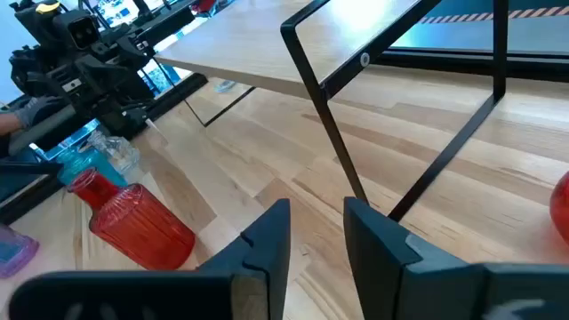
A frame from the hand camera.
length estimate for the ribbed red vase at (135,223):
98 millimeters
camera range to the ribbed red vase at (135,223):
270 millimeters
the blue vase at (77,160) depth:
445 millimeters
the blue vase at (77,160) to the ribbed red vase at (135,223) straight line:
262 millimeters
